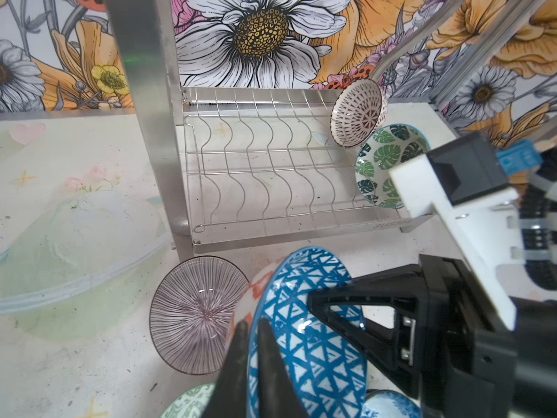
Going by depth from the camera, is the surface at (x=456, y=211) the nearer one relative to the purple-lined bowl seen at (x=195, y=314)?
yes
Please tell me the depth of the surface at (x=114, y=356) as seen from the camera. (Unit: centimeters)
around 25.8cm
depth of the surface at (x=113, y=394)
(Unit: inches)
around 9.6in
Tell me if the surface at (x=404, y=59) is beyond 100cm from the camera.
no
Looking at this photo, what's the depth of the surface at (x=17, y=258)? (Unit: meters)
around 0.272m
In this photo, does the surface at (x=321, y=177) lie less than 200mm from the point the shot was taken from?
no
